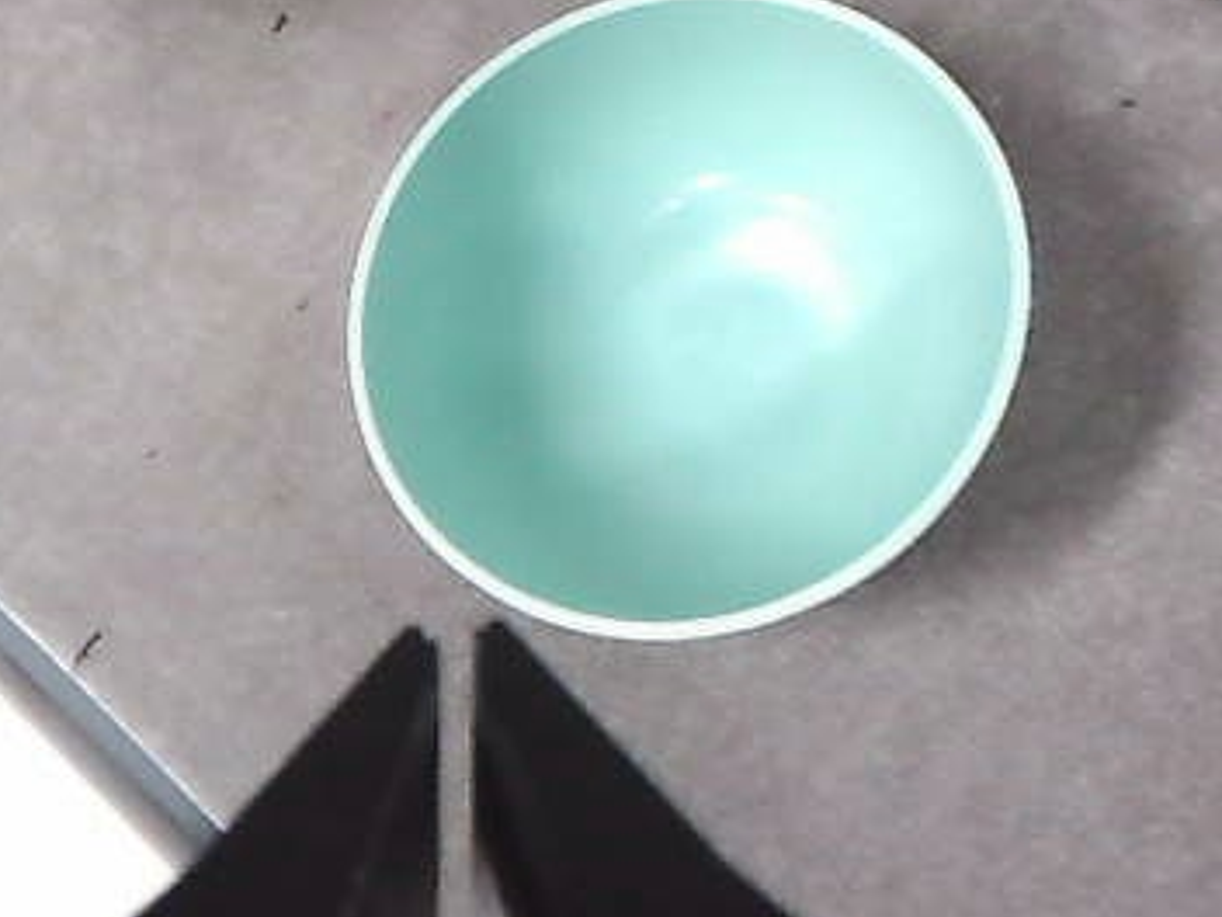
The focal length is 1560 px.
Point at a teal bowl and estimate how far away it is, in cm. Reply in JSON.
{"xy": [692, 279], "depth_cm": 32.8}
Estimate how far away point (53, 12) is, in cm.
42.7
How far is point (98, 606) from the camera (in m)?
0.361
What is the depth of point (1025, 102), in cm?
31.6
